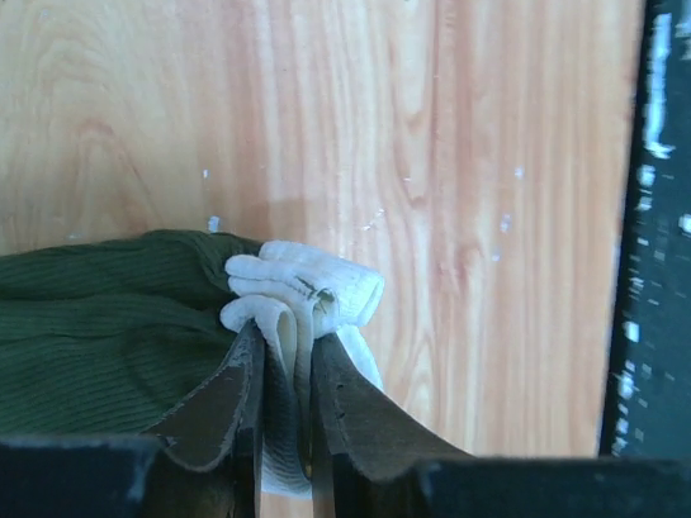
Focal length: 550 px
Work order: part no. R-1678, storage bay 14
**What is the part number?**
R-1678

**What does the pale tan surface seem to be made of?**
It seems to be made of wood, or something with a wood-grain finish.

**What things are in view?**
Green and white fabric, gripper fingers, wood-grain surface, dark speckled area

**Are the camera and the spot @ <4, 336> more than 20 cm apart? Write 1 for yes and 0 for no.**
0

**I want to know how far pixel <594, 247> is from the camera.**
19.8 cm

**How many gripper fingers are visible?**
Two

